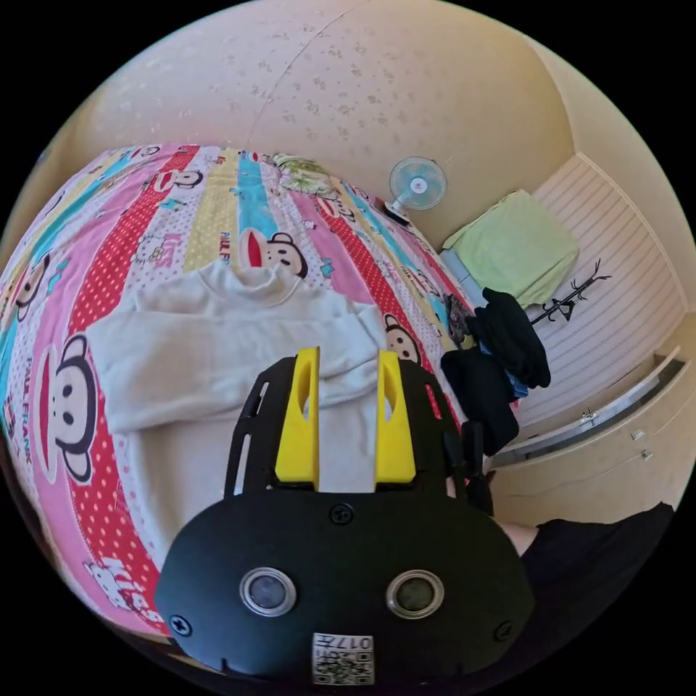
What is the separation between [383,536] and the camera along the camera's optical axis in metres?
0.041

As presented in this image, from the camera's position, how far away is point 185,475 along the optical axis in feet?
0.523

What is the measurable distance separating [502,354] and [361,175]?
4.394 ft

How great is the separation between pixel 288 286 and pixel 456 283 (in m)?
1.069

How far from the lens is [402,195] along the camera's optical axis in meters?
1.052

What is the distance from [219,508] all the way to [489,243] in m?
2.349

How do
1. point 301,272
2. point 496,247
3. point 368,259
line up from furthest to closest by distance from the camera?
1. point 496,247
2. point 368,259
3. point 301,272

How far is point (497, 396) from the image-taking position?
52.3 centimetres

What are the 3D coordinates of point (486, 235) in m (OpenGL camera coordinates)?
(1.347, 1.181, -1.551)

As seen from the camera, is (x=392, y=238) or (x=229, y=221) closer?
(x=229, y=221)

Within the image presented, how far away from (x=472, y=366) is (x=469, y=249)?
1814 mm

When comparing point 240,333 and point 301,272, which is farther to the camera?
point 301,272

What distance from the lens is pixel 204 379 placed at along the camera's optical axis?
212 mm

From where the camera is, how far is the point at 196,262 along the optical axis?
293 mm

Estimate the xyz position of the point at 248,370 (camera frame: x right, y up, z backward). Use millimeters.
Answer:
(-141, -21, -262)

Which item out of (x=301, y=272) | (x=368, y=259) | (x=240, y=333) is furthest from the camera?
(x=368, y=259)

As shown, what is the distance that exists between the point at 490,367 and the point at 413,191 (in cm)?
113.3

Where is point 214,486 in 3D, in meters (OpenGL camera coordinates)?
(-0.153, -0.148, -0.171)

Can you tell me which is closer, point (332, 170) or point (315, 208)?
point (315, 208)

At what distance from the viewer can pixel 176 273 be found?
26.1 cm

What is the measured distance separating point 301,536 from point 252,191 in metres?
0.820

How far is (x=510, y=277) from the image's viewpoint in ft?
4.864

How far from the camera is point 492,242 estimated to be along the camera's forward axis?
1531mm
